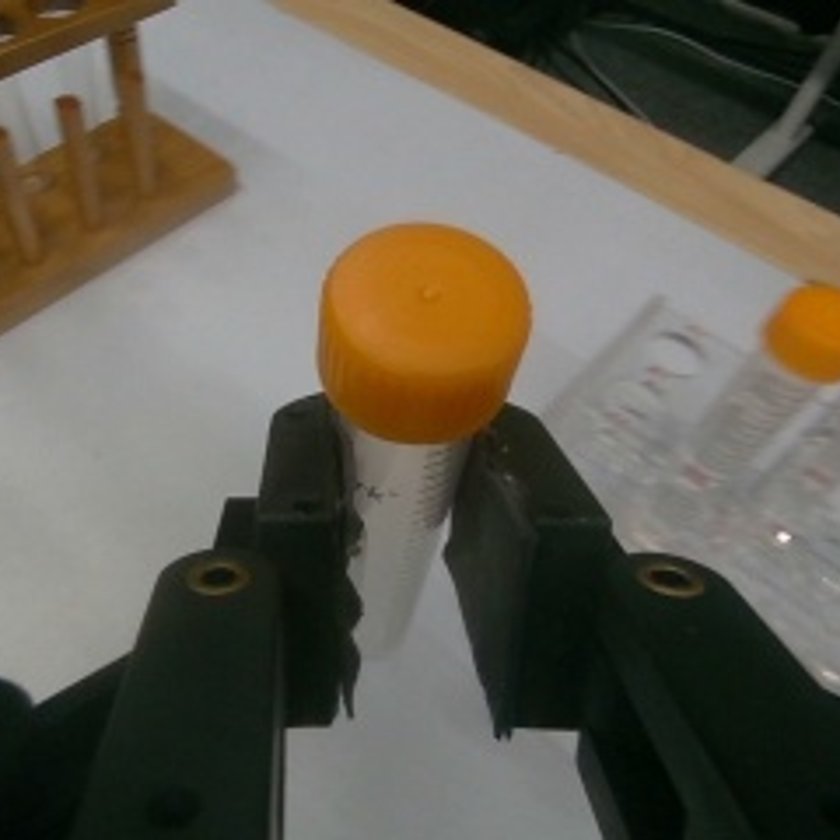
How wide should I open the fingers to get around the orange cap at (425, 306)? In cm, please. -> roughly 1.6 cm
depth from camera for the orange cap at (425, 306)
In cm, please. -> roughly 6.0 cm
